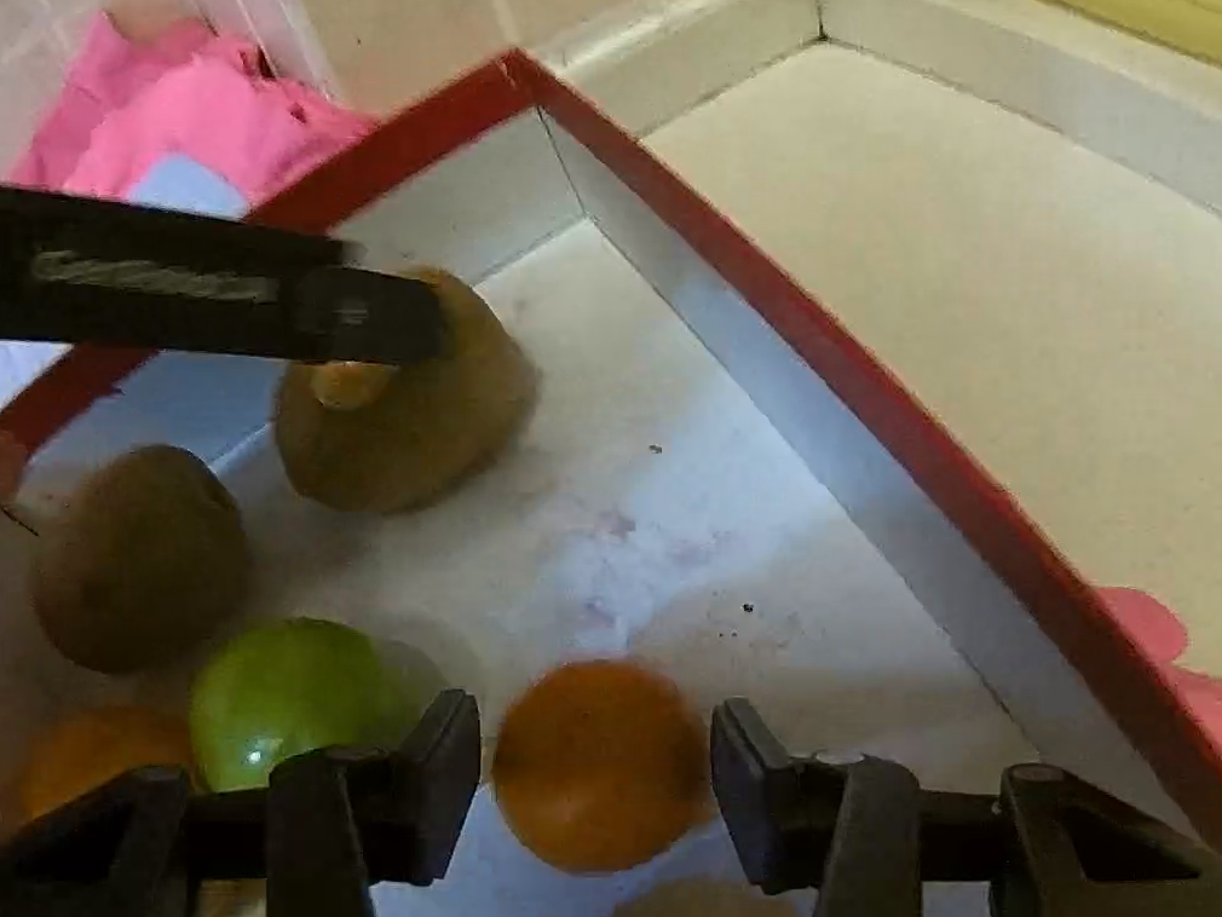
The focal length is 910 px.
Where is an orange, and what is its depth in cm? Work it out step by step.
Pixel: (597, 757)
Opposite edges: (593, 660), (604, 873)
Span in the image = √((604 − 593)² + (873 − 660)²) = 213 px
True span ≈ 3.1 cm
Distance = focal length × true span ÷ span in the image = 910 × 3.1 ÷ 213 = 13.2 cm
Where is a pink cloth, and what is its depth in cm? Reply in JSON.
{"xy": [186, 91], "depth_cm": 33.9}
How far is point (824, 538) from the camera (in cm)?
19.8
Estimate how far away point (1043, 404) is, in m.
0.256
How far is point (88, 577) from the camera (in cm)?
20.8
